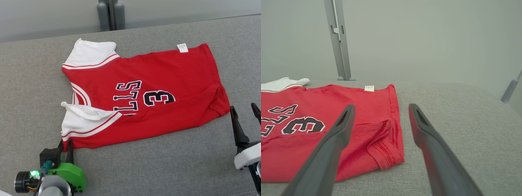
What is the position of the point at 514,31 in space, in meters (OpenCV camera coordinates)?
(0.580, -0.317, 0.664)

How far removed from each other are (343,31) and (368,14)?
0.138m

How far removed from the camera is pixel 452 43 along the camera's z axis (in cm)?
67.8

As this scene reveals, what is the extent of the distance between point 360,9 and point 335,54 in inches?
9.94

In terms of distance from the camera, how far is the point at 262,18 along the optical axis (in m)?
0.563

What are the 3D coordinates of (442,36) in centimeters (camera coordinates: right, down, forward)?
(24.3, -29.0, 65.8)

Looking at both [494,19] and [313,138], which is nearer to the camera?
[313,138]

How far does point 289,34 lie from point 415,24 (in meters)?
0.621

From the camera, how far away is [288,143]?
0.645ft

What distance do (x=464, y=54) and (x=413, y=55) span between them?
9.93 inches

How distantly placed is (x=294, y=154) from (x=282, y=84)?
0.276m

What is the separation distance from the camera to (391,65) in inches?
28.40

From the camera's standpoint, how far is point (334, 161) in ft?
0.221

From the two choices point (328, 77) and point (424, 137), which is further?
point (328, 77)

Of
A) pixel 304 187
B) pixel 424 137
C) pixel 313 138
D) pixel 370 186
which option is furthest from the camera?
pixel 313 138

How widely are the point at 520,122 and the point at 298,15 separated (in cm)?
88.7

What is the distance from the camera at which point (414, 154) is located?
21.7 cm

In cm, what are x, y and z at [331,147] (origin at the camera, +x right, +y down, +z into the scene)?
(-3.2, 2.6, 6.8)

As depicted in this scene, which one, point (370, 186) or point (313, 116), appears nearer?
point (370, 186)

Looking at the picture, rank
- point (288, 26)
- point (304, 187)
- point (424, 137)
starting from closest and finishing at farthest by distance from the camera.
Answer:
point (304, 187), point (424, 137), point (288, 26)

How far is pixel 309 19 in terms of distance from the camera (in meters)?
0.588

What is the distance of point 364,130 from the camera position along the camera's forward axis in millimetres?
209

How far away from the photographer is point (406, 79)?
0.771 metres
